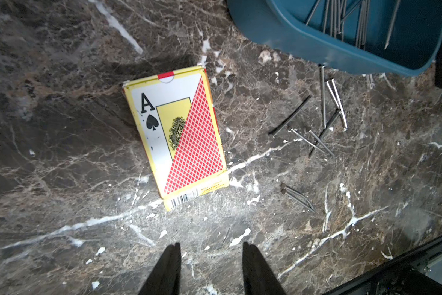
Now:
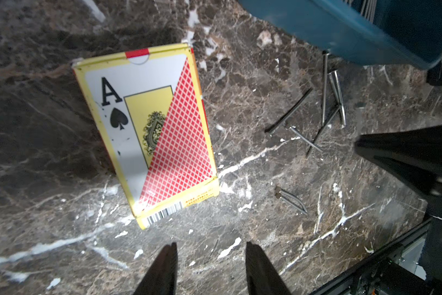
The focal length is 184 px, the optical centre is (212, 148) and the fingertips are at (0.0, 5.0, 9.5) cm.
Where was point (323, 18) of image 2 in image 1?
[307, 41]
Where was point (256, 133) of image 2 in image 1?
[260, 135]
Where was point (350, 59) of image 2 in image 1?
[345, 69]
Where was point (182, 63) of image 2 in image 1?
[198, 80]
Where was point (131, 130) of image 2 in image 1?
[161, 131]
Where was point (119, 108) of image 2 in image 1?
[152, 115]
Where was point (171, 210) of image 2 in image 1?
[189, 195]
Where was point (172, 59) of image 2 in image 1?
[190, 78]
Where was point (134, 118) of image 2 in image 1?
[162, 122]
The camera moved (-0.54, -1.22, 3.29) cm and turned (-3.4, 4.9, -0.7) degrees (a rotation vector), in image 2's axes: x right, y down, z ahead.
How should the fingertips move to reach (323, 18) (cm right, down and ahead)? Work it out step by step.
Same point in image 1: (307, 41)
Lens distortion: small
Corrected for the turn = (307, 41) rotated by (3.4, -4.9, 0.7) degrees = (292, 32)
Parallax in x = 292 - 323 = -31 px
Pixels from centre = 292 - 212 = 80 px
Depth = (focal length * move right - pixels from centre * move ahead) / parallax = (184 * (-0.54) - 80 * 3.29) / (-31) = (-99.36 - 263.2) / (-31) = -362.56 / (-31) = 11.7 cm
Right of the camera: about 7.1 cm
Down from the camera: about -7.7 cm
From the fingertips = (right, down, depth) - fingertips = (7.1, -7.7, 11.7) - (0.0, 5.0, 9.5) = (7.1, -12.7, 2.2) cm
Would the fingertips close on that exact spot? no
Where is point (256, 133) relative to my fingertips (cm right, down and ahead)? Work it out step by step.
Same point in image 1: (260, 135)
Lens distortion: small
Corrected for the turn = (260, 135) rotated by (3.4, -4.9, 0.7) degrees = (244, 125)
Parallax in x = 244 - 256 = -12 px
Pixels from centre = 244 - 212 = 32 px
Depth = (focal length * move right - pixels from centre * move ahead) / parallax = (184 * (-0.54) - 32 * 3.29) / (-12) = (-99.36 - 105.28) / (-12) = -204.64 / (-12) = 17.1 cm
Right of the camera = (x - centre x) * depth / focal length = (256 - 212) * 17.1 / 184 = 4.1 cm
Down from the camera = (y - centre y) * depth / focal length = (133 - 148) * 17.1 / 184 = -1.4 cm
From the fingertips = (right, down, depth) - fingertips = (4.1, -1.4, 17.1) - (0.0, 5.0, 9.5) = (4.1, -6.4, 7.6) cm
Would the fingertips close on that exact spot? no
